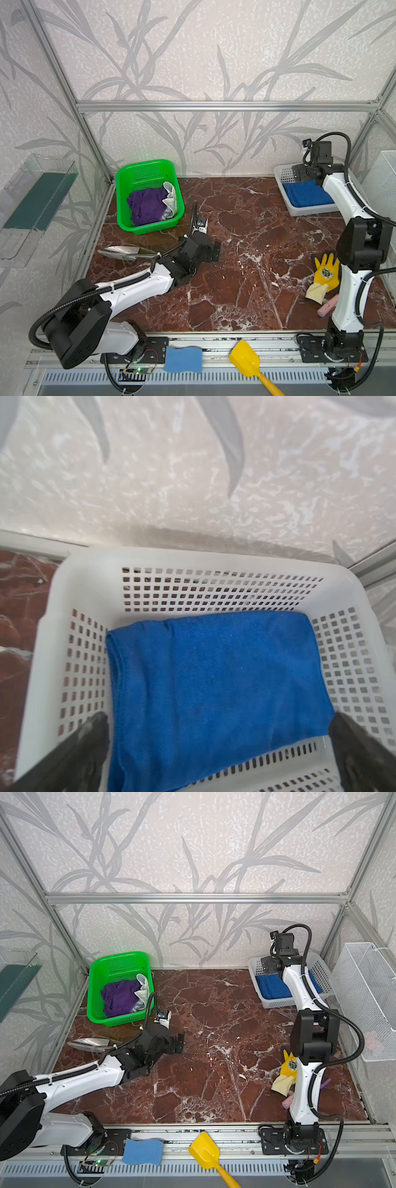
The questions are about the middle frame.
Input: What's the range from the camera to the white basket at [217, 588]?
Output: approximately 26.0 cm
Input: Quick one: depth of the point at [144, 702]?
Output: approximately 25.2 cm
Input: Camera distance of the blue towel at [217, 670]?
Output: approximately 27.9 cm
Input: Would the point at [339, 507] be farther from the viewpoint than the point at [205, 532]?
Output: nope
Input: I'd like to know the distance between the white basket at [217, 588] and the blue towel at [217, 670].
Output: approximately 9.8 cm
